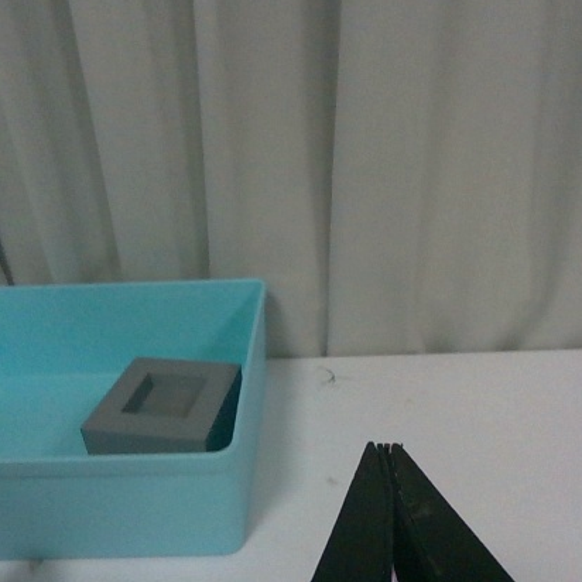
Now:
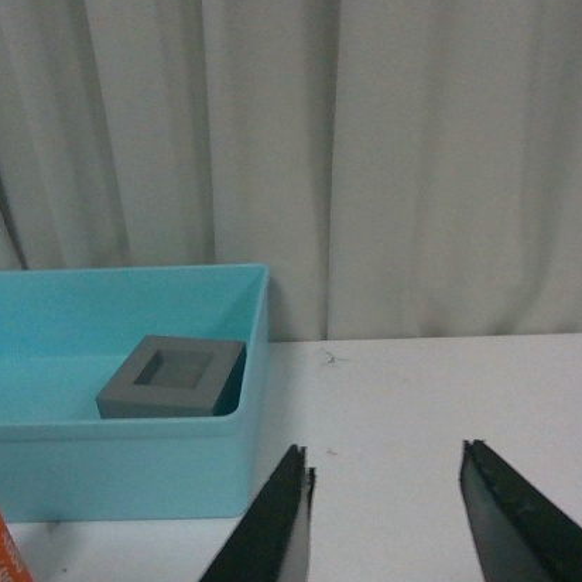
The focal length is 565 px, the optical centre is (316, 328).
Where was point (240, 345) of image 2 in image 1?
[235, 368]
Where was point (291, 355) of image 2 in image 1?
[289, 373]
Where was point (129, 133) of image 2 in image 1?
[117, 142]
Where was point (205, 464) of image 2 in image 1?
[197, 500]
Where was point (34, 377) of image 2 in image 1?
[20, 398]
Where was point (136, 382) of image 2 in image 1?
[124, 409]
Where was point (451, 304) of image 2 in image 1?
[457, 318]
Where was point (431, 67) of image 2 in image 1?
[437, 71]
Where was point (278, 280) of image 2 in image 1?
[276, 293]
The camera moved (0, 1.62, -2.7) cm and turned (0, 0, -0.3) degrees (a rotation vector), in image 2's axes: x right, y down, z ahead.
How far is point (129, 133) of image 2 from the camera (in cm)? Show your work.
In image 1: (117, 142)
Lens distortion: small
Without the rotation = (117, 142) rotated by (0, 0, 0.3) degrees = (118, 141)
Parallax in x = 118 − 129 = -11 px
Pixels from centre = 118 − 316 = -198 px
Depth = (focal length × move right − pixels from centre × move ahead) ÷ parallax = (565 × 0 − (-198) × (-2.7)) ÷ (-11) = (0 − 534.6) ÷ (-11) = -534.6 ÷ (-11) = 48.6 cm
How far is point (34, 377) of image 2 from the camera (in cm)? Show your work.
In image 1: (20, 398)
Lens distortion: small
Without the rotation = (20, 398) rotated by (0, 0, 0.3) degrees = (20, 396)
Parallax in y = 396 − 377 = 19 px
Pixels from centre = 396 − 328 = 68 px
Depth = (focal length × move down − pixels from centre × move ahead) ÷ parallax = (565 × 1.62 − 68 × (-2.7)) ÷ 19 = (915.3 − (-183.6)) ÷ 19 = 1098.9 ÷ 19 = 57.8 cm
